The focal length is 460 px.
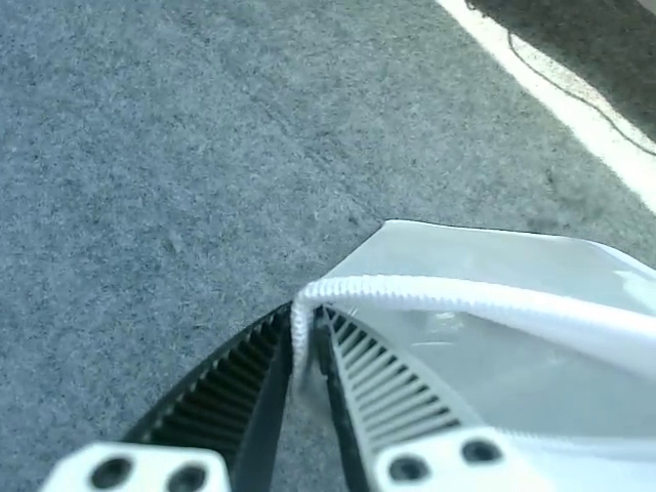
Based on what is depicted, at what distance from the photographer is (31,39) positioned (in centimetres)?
32.3

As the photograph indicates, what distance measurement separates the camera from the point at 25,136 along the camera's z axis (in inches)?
11.95

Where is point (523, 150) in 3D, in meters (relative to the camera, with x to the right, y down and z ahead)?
(0.139, -0.068, 0.332)

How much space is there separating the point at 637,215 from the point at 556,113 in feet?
0.303

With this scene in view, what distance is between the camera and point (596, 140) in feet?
1.114

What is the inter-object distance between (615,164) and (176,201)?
30.9 cm

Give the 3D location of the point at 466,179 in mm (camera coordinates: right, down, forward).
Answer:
(96, -45, 322)

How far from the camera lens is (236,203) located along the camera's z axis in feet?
0.998

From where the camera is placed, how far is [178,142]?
0.313 metres

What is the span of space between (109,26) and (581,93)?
1.149ft

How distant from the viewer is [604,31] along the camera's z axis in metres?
0.366

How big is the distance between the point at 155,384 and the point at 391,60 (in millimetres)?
272

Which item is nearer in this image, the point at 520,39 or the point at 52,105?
the point at 52,105

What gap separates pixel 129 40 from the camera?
330 millimetres

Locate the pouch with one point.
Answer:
(493, 337)

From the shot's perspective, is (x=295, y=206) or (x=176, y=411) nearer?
(x=176, y=411)

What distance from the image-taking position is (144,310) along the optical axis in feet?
0.922

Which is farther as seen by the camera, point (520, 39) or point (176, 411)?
point (520, 39)
